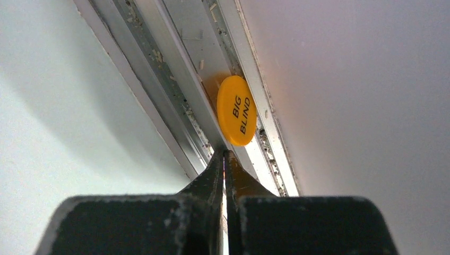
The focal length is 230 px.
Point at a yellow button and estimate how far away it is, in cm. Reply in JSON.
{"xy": [236, 107], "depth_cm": 15.4}
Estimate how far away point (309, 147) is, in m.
0.194
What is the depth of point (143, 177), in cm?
12.5
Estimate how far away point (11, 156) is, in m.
0.107
